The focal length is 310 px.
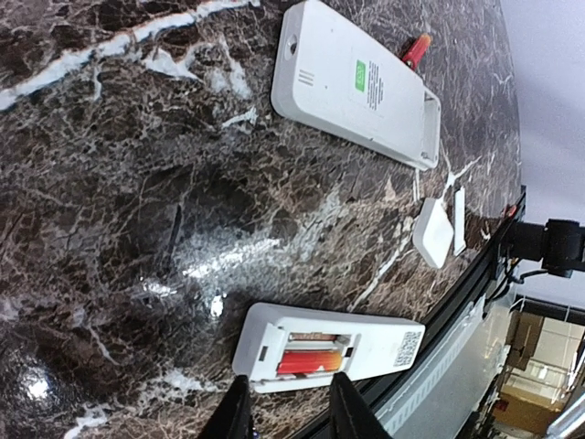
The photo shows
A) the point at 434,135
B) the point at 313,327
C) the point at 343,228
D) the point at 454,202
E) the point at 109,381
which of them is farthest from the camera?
the point at 454,202

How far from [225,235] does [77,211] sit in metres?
0.056

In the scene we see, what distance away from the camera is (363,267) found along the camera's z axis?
0.179 meters

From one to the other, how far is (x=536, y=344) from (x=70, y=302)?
22.793 feet

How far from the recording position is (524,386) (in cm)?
403.2

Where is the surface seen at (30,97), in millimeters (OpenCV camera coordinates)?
(-78, -38, 69)

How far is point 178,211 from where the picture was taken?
0.107 metres

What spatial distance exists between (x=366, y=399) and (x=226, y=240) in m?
0.179

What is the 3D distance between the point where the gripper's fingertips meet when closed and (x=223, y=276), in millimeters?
51

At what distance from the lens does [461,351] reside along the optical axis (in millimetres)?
344

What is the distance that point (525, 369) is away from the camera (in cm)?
426.4

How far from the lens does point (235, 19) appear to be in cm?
10.8

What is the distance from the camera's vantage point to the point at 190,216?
0.361 ft

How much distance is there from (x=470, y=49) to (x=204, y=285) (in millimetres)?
356

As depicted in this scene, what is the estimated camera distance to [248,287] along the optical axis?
5.11 inches

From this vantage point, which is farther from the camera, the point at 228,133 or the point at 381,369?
the point at 381,369

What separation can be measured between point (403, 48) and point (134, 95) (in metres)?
0.179

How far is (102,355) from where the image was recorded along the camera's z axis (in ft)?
0.305

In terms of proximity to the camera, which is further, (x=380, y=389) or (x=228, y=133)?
(x=380, y=389)

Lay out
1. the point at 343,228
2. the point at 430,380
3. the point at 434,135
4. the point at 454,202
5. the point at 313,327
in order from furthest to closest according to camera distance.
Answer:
the point at 430,380 → the point at 454,202 → the point at 434,135 → the point at 343,228 → the point at 313,327

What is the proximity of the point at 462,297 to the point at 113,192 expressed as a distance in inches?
14.14

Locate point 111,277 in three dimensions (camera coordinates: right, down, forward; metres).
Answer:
(-0.059, 0.019, 0.094)

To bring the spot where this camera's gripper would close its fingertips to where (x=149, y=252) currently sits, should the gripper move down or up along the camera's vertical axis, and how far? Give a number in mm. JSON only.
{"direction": "up", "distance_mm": 43}

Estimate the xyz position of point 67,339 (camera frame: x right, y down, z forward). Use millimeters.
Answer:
(-75, 41, 84)

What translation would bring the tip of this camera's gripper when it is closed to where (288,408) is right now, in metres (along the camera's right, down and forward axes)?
(0.000, 0.052, 0.064)

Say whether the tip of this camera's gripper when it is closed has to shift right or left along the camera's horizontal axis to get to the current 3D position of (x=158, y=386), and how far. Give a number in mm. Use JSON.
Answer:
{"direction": "left", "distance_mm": 53}

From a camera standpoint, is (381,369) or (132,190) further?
(381,369)
